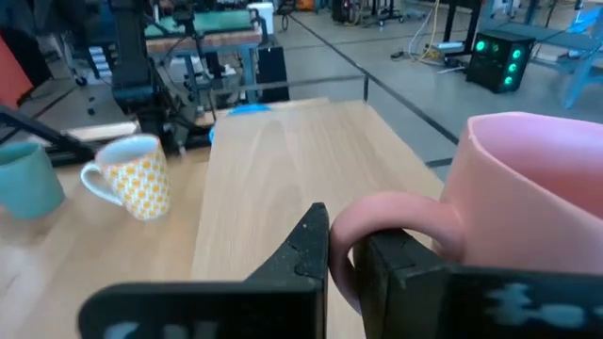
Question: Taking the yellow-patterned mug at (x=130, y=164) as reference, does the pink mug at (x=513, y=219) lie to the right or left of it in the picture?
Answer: Right.

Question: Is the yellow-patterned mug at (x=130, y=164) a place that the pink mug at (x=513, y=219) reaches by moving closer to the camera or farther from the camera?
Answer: Farther.

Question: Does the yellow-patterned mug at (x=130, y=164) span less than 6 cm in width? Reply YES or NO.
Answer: NO.

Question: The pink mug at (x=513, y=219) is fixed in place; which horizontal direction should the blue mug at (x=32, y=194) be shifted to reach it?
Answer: Right.

